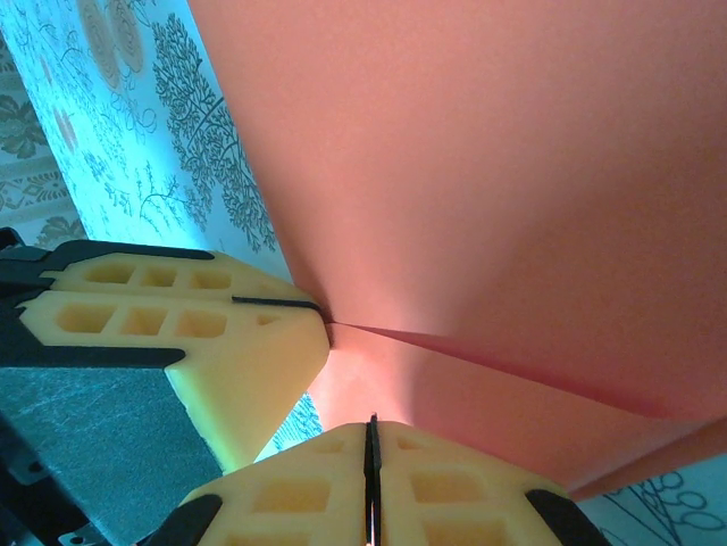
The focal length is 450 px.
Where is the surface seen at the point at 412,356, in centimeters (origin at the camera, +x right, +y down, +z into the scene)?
(1.0, 1.8, 9.3)

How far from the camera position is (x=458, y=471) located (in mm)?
70

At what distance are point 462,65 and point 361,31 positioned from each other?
21 millimetres

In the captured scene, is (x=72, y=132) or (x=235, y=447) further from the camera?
(x=72, y=132)

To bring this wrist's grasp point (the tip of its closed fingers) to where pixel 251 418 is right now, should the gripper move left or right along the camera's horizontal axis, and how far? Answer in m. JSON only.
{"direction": "left", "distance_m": 0.026}

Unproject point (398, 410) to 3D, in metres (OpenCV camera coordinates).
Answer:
(0.008, 0.033, 0.107)

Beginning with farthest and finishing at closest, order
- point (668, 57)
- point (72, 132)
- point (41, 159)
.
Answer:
1. point (41, 159)
2. point (72, 132)
3. point (668, 57)

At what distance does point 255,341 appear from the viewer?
9.5cm

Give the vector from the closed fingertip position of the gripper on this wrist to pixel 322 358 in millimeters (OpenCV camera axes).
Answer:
(-13, -14, 21)

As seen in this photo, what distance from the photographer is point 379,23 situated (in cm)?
6.6

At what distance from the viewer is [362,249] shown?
9.2 centimetres

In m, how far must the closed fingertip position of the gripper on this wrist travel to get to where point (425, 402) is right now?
0.01

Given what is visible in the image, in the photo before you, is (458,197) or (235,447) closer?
(458,197)

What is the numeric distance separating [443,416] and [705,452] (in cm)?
4.8

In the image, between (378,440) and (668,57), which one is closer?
(668,57)

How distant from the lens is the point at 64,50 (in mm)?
240

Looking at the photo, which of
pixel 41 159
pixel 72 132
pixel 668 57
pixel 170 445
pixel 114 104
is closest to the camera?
pixel 668 57

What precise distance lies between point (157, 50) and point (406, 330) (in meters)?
0.12

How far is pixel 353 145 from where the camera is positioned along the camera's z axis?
0.268 ft

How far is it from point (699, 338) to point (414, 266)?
0.04 metres

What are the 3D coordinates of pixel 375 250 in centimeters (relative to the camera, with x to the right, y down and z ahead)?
(0.2, -0.4, 8.9)

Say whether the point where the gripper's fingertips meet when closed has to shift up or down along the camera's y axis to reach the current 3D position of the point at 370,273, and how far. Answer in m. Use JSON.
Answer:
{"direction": "up", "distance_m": 0.035}

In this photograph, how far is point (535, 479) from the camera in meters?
0.07

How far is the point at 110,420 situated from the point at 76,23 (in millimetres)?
199

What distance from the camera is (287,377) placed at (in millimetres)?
103

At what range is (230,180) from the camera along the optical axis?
13.2 cm

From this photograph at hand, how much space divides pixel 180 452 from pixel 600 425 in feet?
0.26
